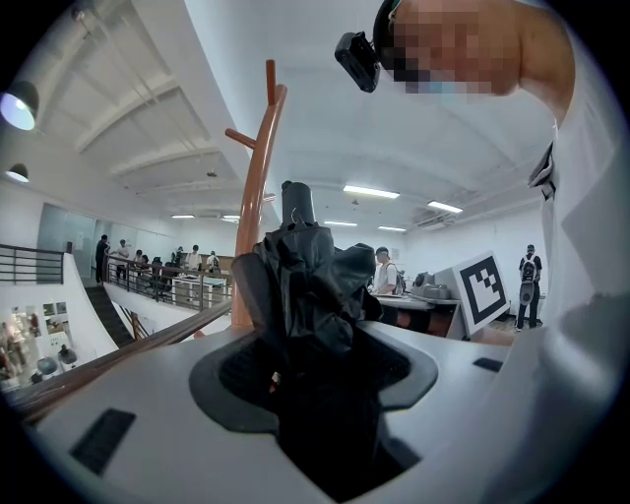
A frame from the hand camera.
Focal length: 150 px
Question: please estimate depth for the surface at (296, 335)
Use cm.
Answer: Around 7.9 cm

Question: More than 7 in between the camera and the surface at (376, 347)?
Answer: No

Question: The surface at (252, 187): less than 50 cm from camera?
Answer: Yes

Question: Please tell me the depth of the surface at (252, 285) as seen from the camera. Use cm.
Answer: Around 8.4 cm

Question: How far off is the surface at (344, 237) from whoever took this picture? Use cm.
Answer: Around 521.3 cm

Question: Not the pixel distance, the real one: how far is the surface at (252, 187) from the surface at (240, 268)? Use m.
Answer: Around 0.171 m

